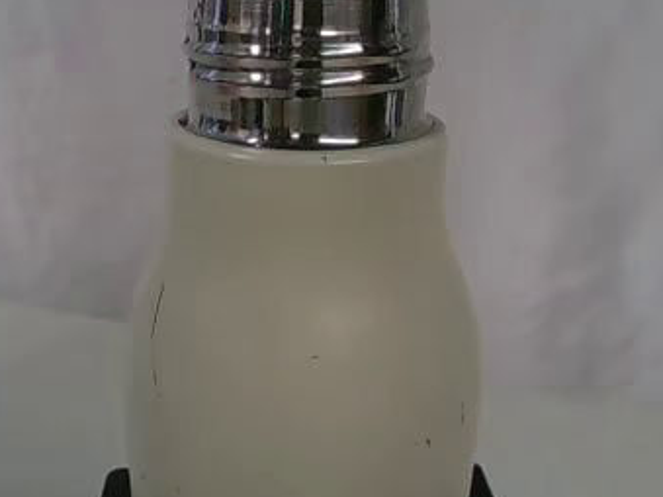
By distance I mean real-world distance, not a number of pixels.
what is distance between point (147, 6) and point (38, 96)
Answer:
approx 10.6 centimetres
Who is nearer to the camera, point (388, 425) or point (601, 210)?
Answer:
Point (388, 425), by the look of it.
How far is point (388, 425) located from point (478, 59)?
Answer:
Looks like 40.7 centimetres.
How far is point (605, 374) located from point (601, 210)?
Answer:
12.0 centimetres or so.
